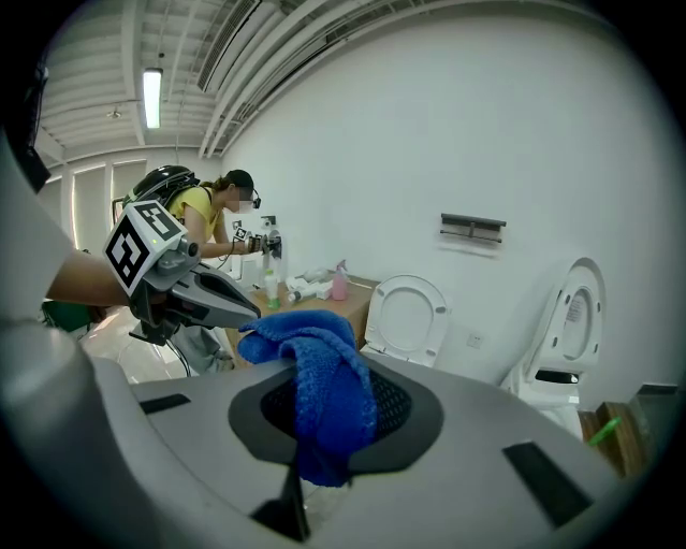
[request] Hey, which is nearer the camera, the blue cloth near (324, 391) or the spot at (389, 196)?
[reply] the blue cloth near (324, 391)
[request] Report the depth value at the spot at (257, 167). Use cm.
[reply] 171.5 cm or so.
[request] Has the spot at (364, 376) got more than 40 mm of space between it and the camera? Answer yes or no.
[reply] Yes.
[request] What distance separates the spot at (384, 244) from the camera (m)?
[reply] The depth is 0.978 m.
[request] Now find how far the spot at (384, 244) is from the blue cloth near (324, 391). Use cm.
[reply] Somewhere around 97.7 cm.
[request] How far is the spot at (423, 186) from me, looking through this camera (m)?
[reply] 0.754 m from the camera.
